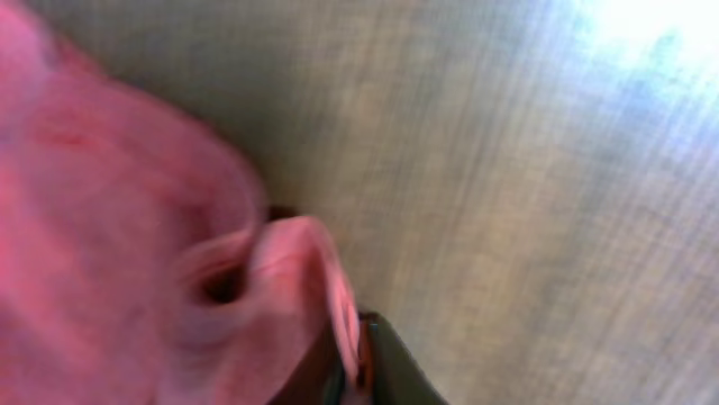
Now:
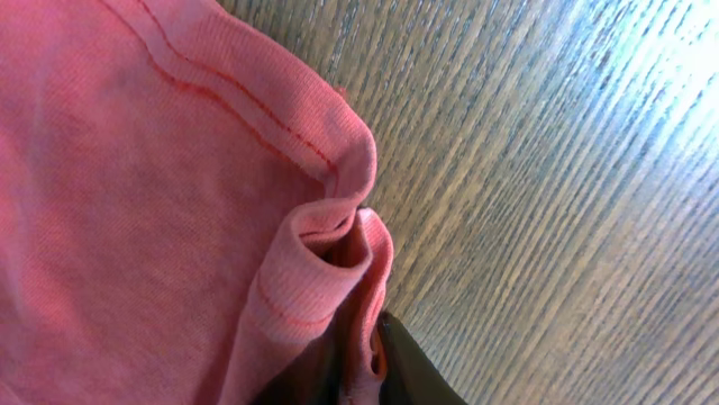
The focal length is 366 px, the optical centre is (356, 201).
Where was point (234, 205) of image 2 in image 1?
[135, 241]
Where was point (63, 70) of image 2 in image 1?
out of view
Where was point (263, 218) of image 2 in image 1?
[163, 250]
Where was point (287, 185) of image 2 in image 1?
[177, 217]
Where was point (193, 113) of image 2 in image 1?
[82, 161]
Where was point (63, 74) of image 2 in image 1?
out of view
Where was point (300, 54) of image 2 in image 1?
[163, 97]
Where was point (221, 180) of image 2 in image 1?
[120, 219]
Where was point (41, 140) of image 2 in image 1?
out of view
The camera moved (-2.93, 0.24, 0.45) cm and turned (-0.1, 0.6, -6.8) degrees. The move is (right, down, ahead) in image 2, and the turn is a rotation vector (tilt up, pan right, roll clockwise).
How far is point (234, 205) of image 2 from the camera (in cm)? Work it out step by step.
Same point in image 1: (135, 241)
Lens distortion: small
Corrected for the turn = (135, 241) rotated by (0.1, -0.6, 6.8) degrees = (127, 214)
Parallax in x = 127 - 234 = -107 px
Pixels from centre = 127 - 356 = -229 px
Depth = (focal length × move right - pixels from centre × move ahead) / parallax = (366 × (-2.93) - (-229) × 0.45) / (-107) = (-1072.38 - (-103.05)) / (-107) = -969.33 / (-107) = 9.1 cm
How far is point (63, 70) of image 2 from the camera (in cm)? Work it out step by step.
Same point in image 1: out of view, so can't triangulate
Depth by eye ≈ 8.2 cm
